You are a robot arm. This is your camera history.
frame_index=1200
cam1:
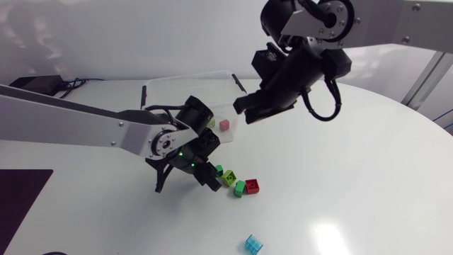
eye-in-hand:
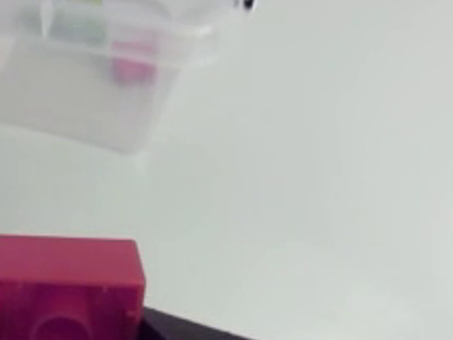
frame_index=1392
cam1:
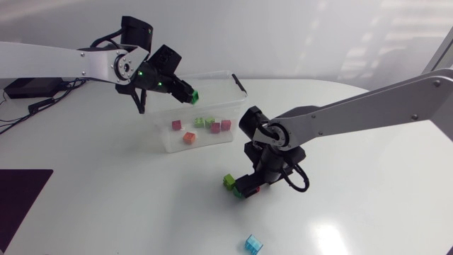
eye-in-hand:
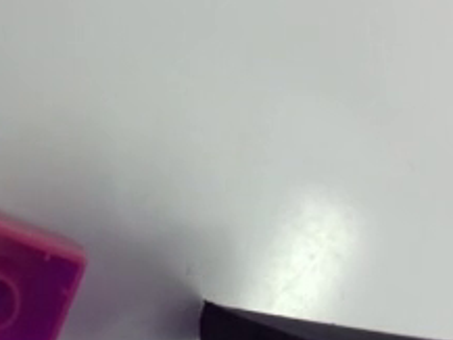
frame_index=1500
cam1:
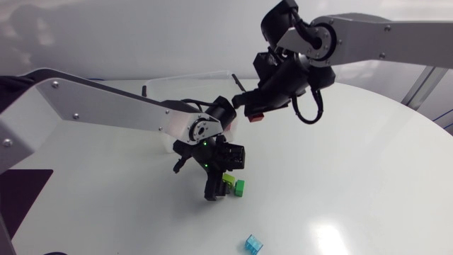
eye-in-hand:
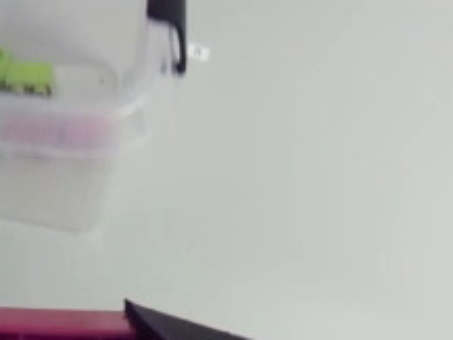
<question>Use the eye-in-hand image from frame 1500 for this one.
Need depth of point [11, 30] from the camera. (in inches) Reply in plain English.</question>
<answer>Point [11, 30] sits 12.4 inches from the camera.</answer>
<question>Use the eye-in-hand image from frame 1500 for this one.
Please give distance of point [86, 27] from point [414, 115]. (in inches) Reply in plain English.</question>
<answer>The Euclidean distance from point [86, 27] to point [414, 115] measures 11.4 inches.</answer>
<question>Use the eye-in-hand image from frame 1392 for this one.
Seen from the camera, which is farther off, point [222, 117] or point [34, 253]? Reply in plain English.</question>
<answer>From the camera's viewpoint, the farther of point [222, 117] and point [34, 253] is point [222, 117].</answer>
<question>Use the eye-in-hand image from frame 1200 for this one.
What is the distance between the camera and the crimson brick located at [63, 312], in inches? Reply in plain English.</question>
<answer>The distance between the lens and the crimson brick located at [63, 312] is 3.2 inches.</answer>
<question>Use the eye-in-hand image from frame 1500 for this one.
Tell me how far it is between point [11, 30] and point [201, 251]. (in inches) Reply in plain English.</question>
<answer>The real-world distance between point [11, 30] and point [201, 251] is approximately 8.3 inches.</answer>
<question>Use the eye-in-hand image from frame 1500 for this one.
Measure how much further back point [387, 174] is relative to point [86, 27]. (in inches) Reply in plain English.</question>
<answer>The camera's distance to point [387, 174] is greater than its distance to point [86, 27] by 2.0 inches.</answer>
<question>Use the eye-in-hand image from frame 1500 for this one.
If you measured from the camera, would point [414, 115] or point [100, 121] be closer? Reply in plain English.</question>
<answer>When point [414, 115] and point [100, 121] are compared by distance to the camera, the closer is point [100, 121].</answer>
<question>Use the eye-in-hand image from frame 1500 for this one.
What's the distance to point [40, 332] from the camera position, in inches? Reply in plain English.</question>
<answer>The depth of point [40, 332] is 3.2 inches.</answer>
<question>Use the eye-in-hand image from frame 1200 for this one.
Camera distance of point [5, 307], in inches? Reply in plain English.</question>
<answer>By my estimate, point [5, 307] is 3.2 inches from the camera.</answer>
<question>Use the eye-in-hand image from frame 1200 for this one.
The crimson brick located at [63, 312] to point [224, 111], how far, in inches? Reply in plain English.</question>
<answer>The straight-line distance between the crimson brick located at [63, 312] and point [224, 111] is 11.3 inches.</answer>
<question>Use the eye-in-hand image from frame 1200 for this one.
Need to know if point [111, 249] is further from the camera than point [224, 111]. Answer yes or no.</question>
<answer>no</answer>
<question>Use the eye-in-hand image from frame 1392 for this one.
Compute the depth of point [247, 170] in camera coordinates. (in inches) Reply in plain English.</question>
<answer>The camera depth at point [247, 170] is 4.8 inches.</answer>
